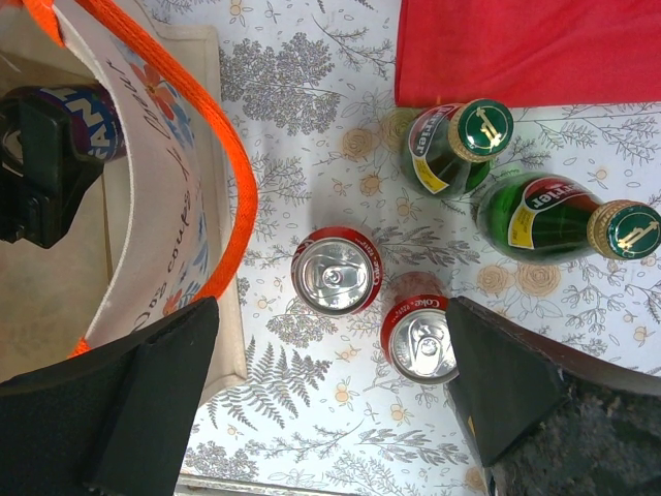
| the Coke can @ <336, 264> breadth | 2.5 inches |
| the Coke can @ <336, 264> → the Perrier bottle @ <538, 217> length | 5.1 inches |
